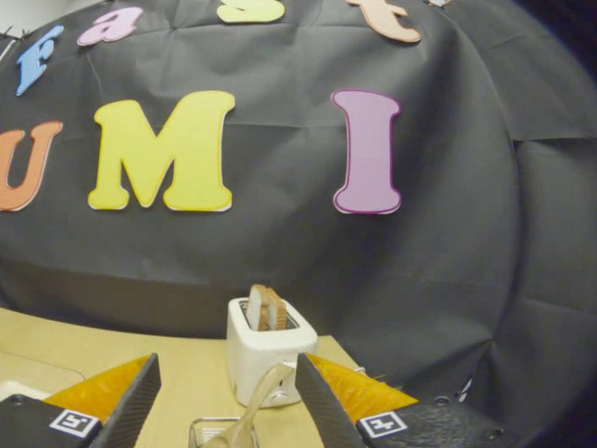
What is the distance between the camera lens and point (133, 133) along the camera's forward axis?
1.720 ft

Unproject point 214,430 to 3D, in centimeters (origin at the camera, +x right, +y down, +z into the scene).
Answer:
(-7.7, 26.7, 22.6)

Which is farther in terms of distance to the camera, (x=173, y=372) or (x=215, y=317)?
(x=215, y=317)

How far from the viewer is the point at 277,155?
55.0cm

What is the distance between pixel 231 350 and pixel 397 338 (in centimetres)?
41.6

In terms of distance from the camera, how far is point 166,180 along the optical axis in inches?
20.98

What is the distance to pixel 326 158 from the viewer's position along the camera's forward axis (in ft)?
1.805

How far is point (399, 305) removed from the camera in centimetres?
61.8

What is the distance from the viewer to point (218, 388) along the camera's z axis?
1.325ft

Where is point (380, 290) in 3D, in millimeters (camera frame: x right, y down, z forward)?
(199, 166, 624)

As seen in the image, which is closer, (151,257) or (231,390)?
(231,390)

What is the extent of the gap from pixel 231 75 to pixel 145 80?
8.49 inches

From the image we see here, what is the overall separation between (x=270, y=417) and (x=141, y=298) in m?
0.410

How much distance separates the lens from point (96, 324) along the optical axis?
1.743 ft

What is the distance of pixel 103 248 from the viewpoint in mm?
508

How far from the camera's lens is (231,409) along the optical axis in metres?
0.347

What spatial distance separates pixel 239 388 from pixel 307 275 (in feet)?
0.990

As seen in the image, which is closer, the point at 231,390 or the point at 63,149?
the point at 231,390

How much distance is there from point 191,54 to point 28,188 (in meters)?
0.586

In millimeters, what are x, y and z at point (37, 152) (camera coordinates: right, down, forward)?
(-664, -260, 481)

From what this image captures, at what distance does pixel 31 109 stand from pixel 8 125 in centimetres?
11.2
